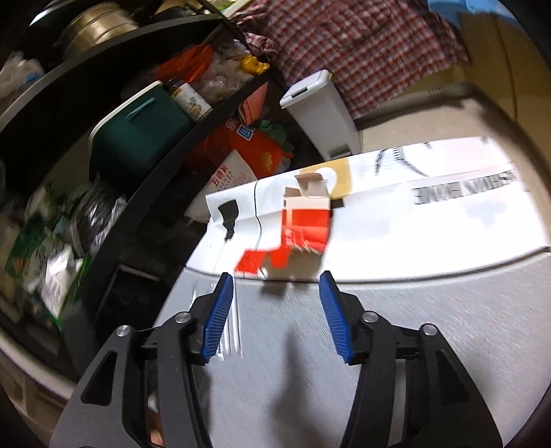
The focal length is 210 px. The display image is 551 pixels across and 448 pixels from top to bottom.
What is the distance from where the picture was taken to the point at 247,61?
689mm

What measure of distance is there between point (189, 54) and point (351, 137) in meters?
0.65

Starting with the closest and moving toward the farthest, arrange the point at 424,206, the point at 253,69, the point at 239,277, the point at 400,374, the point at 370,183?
the point at 400,374 → the point at 424,206 → the point at 370,183 → the point at 239,277 → the point at 253,69

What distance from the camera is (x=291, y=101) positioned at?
631 mm

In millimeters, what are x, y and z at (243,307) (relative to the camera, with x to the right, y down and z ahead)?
(-33, 86, 211)

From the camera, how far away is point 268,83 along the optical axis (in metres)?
0.76

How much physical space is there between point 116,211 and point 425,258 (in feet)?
1.53

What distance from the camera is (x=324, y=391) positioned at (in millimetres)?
111

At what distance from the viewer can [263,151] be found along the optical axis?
0.70 meters

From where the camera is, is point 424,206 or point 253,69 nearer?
point 424,206

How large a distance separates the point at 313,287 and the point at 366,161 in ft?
0.44

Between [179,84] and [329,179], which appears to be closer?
[329,179]

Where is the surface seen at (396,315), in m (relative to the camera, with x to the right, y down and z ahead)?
(0.082, 0.060, 0.116)

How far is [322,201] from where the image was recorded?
200mm

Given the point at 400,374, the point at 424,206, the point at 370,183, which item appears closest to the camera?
the point at 400,374

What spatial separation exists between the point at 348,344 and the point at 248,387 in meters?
0.13

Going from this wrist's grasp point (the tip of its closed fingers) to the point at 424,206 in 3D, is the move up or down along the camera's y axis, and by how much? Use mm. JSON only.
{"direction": "up", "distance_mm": 52}

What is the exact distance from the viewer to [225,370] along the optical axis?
0.17 m

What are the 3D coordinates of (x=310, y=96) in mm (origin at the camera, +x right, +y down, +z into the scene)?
(120, -437, 613)

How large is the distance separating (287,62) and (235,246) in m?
0.84

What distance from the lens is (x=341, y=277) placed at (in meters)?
0.17

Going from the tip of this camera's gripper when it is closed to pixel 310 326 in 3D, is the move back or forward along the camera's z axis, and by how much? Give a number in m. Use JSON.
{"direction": "forward", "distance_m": 0.024}

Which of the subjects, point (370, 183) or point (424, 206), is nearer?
point (424, 206)

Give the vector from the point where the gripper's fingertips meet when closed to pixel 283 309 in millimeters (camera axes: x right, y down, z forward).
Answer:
(7, 38, 50)

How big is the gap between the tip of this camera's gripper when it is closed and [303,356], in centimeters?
6.7

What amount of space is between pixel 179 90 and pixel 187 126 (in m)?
0.11

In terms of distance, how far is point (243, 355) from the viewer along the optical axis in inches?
6.69
